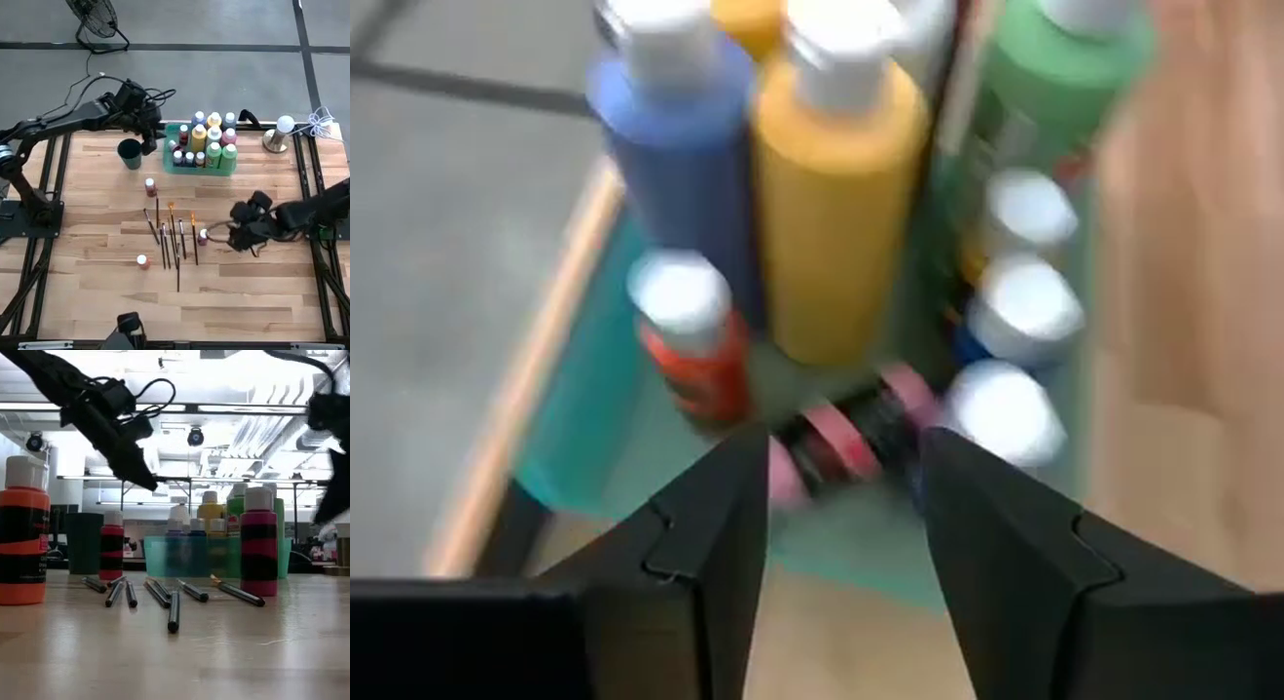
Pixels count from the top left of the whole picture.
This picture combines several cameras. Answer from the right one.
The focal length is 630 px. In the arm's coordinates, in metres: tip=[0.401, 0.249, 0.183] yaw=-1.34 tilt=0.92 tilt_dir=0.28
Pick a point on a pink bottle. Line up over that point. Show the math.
Pink bottle: at (837, 446)
Where the gripper would land: (849, 625)
Gap right in the image ~ -0.001 m
Gap up in the image ~ 0.057 m
Image right, in the arm's axes = (cos(yaw), sin(yaw)) = (cos(-1.34), sin(-1.34)) = (0.229, -0.973)
Image up, in the arm's axes = (-sin(yaw), cos(yaw)) = (0.973, 0.229)
Move = gap right * image right + gap up * image up = -0.001 * (0.229, -0.973) + 0.057 * (0.973, 0.229) = (0.055, 0.014) m
Target = tip + move = (0.401, 0.249) + (0.055, 0.014) = (0.456, 0.263) m
Distance to move = sqrt(0.055**2 + 0.014**2) = 0.057 m
Already lined up (within 0.02 m)? 0.057 >= 0.02, so no
